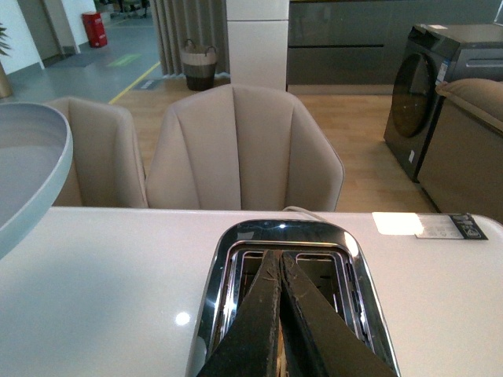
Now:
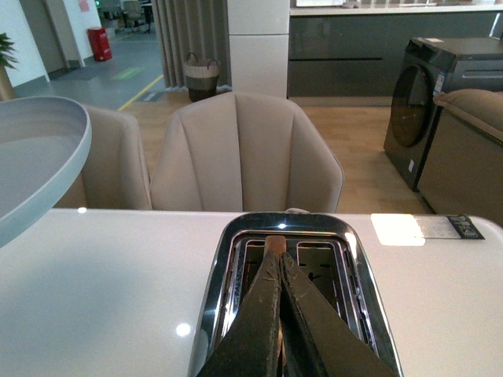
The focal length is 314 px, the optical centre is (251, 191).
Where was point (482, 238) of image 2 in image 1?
[486, 238]
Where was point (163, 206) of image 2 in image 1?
[160, 203]
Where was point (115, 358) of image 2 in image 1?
[110, 366]
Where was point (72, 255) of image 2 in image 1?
[66, 256]
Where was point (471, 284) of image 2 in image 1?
[474, 287]
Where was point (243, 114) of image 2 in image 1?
[241, 107]
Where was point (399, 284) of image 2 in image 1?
[400, 287]
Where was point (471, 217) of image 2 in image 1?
[474, 217]
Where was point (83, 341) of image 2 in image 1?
[78, 347]
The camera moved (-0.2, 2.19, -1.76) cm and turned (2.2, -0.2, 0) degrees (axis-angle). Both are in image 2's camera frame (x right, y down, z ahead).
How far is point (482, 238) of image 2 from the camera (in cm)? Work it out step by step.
Match in image 1: (486, 238)
Lens distortion: small
With the camera's turn undone = (486, 238) rotated by (-2.2, 0.2, 0) degrees = (489, 251)
Shift in y = 251 - 238 = 13 px
Pixels from centre = 251 - 191 = 60 px
Depth = (focal length * move down - pixels from centre * move ahead) / shift = (314 * 2.19 - 60 * (-1.76)) / 13 = (687.66 - (-105.6)) / 13 = 793.26 / 13 = 61.0 cm
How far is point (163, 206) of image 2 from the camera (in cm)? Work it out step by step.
Match in image 1: (160, 203)
Lens distortion: small
With the camera's turn undone = (160, 203) rotated by (-2.2, 0.2, 0) degrees = (161, 215)
Shift in y = 215 - 206 = 9 px, too small to triangulate
Estimated depth ~ 75.8 cm
